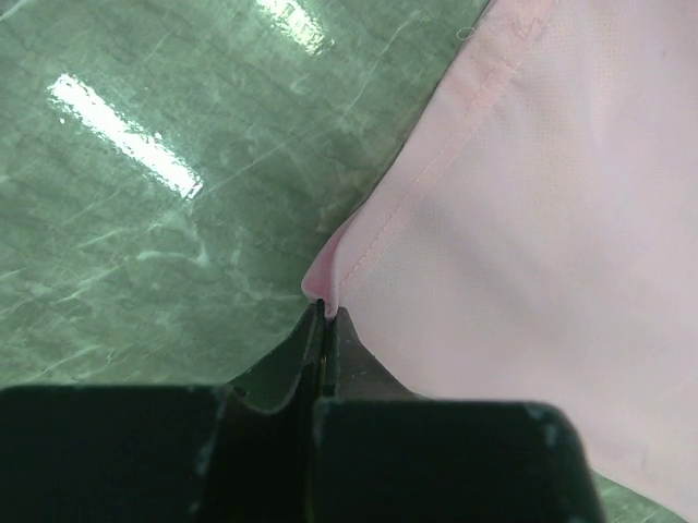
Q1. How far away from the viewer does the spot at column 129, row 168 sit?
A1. 14.1cm.

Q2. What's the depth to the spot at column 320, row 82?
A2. 14.2cm.

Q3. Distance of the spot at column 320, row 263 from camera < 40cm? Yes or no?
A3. Yes.

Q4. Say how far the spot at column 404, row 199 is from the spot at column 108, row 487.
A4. 14.3cm.

